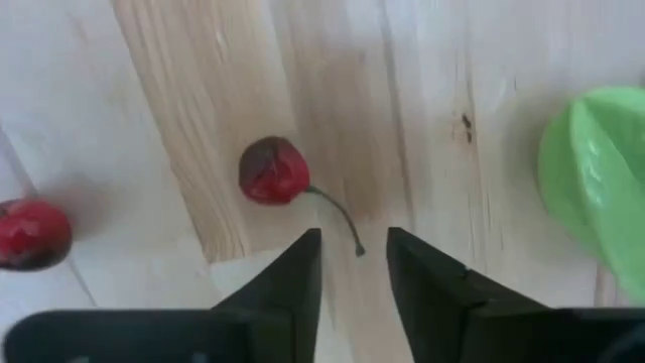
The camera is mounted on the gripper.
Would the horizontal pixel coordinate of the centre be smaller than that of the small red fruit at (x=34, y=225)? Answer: no
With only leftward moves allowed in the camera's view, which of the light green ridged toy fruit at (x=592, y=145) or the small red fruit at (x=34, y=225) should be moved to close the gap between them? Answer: the light green ridged toy fruit
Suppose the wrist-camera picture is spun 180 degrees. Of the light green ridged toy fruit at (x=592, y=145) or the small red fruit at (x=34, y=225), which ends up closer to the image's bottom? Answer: the light green ridged toy fruit
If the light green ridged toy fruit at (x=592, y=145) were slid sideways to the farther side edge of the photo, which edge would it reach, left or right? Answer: left
